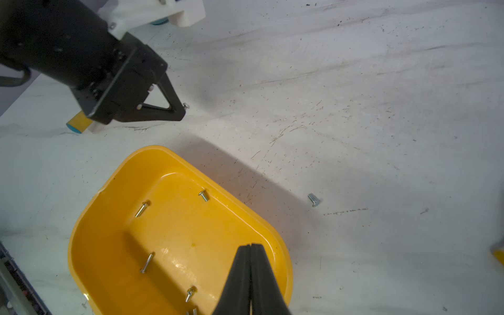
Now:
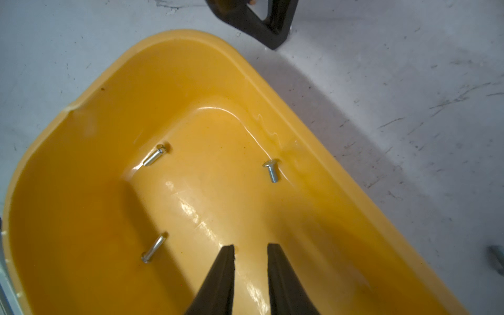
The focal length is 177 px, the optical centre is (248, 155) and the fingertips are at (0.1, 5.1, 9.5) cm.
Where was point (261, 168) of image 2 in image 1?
[198, 196]
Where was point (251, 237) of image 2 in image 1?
[200, 237]
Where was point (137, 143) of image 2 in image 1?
[131, 205]
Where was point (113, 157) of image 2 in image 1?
[118, 215]
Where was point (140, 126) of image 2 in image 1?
[132, 193]
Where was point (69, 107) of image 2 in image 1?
[99, 190]
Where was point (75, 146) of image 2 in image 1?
[100, 211]
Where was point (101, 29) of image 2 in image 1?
[102, 150]
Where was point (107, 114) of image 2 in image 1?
[115, 191]
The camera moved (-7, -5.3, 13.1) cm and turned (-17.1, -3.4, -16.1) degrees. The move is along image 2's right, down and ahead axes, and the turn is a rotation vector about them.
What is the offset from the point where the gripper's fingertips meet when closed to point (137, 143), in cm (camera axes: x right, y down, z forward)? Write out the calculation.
Same point in image 1: (131, 205)
Lens distortion: small, but non-square pixels can throw off triangulation
Depth ~ 15.6 cm
Right of the camera = (x - centre x) * depth / focal length = (137 - 248) * 15.6 / 177 = -9.8 cm
Down from the camera = (y - centre y) * depth / focal length = (143 - 155) * 15.6 / 177 = -1.1 cm
Offset = (right, down, depth) - fingertips = (-9.8, -1.1, 15.6) - (0.1, 5.1, 9.5) = (-9.9, -6.2, 6.1) cm
Would the fingertips close on that exact spot? no
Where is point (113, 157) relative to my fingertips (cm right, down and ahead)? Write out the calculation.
Same point in image 1: (118, 215)
Lens distortion: small, but non-square pixels can throw off triangulation
Depth ~ 14.9 cm
Right of the camera = (x - centre x) * depth / focal length = (113 - 248) * 14.9 / 177 = -11.4 cm
Down from the camera = (y - centre y) * depth / focal length = (157 - 155) * 14.9 / 177 = 0.2 cm
Offset = (right, down, depth) - fingertips = (-11.4, 0.2, 14.9) - (0.1, 5.1, 9.5) = (-11.5, -4.9, 5.4) cm
Would the fingertips close on that exact spot? no
